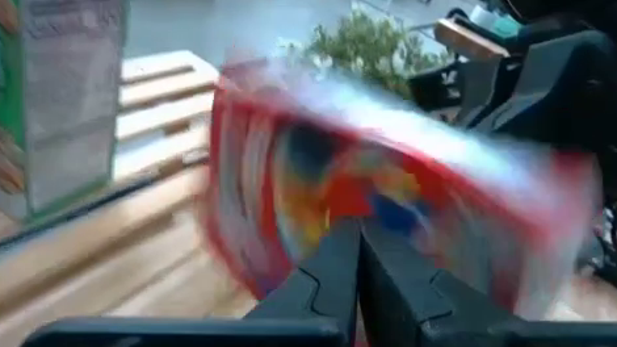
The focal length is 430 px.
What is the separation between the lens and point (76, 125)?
163 millimetres

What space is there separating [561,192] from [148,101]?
0.807ft

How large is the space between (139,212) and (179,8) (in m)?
3.339

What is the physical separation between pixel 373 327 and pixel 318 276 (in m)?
0.023

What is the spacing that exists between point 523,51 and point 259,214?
0.435ft

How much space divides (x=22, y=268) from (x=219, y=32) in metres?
3.124

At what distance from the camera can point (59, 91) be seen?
0.485 ft

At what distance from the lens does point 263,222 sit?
0.139 m

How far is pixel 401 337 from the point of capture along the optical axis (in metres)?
0.068

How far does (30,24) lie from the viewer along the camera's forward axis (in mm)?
127

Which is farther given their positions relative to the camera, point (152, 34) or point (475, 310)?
point (152, 34)

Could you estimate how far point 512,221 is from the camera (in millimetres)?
99

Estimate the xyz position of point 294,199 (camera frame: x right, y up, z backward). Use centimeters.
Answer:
(-0.4, -0.8, -12.9)

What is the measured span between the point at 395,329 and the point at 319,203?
5.7 centimetres

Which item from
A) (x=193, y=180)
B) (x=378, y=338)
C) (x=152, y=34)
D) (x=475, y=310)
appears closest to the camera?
(x=475, y=310)

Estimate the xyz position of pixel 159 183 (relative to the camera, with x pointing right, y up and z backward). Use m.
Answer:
(-0.078, -0.005, -0.225)

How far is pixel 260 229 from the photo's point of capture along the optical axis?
0.459 feet

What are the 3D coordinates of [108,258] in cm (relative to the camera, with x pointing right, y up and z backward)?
(-8.4, -3.6, -18.2)

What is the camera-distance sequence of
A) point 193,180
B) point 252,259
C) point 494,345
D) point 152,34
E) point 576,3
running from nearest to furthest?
1. point 494,345
2. point 252,259
3. point 576,3
4. point 193,180
5. point 152,34

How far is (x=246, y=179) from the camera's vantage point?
0.140 m

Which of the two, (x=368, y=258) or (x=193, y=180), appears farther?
(x=193, y=180)

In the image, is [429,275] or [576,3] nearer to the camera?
[429,275]

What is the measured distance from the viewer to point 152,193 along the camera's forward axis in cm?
21.7
